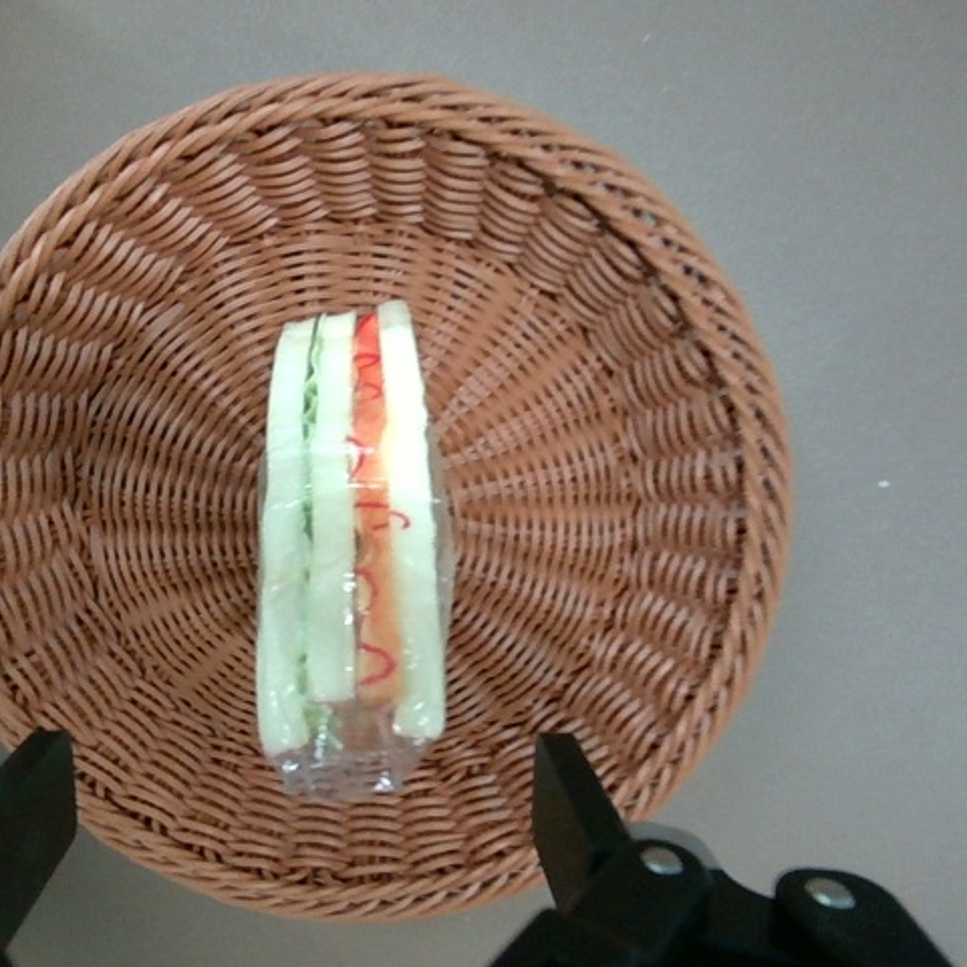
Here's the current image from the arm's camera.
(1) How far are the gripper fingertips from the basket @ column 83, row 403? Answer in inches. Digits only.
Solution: 7.3
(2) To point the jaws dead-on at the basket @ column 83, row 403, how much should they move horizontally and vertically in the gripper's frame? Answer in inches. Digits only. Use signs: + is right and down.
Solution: -3.8, -2.5
